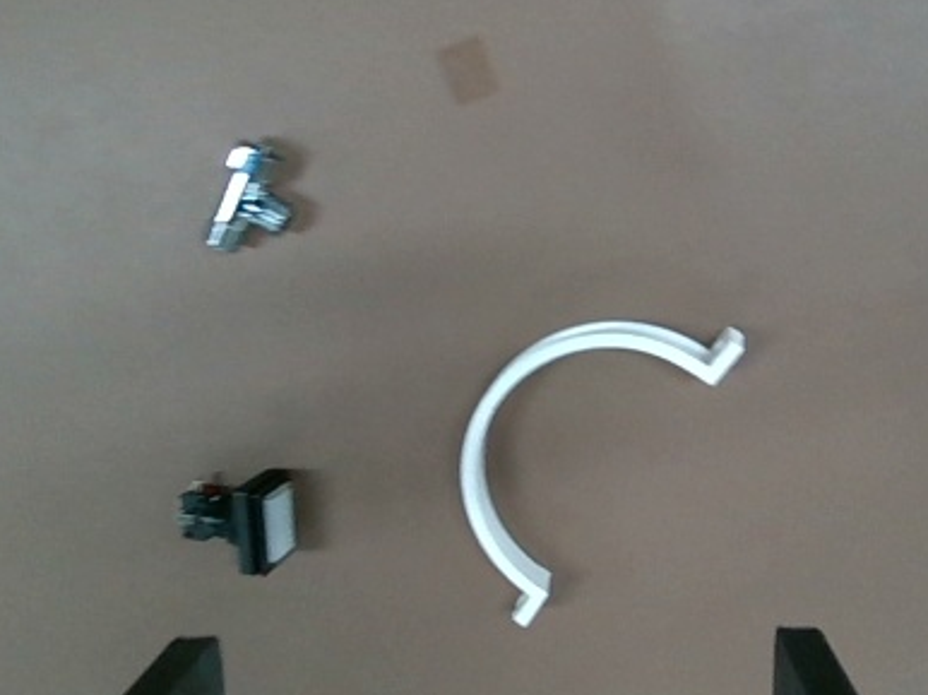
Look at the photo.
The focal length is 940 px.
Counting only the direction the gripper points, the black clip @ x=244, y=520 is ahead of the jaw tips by 32.6 centimeters.
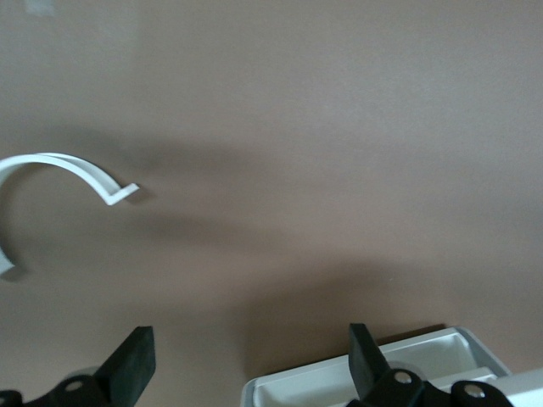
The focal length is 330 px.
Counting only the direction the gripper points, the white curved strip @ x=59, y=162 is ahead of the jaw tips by 16.4 centimeters.
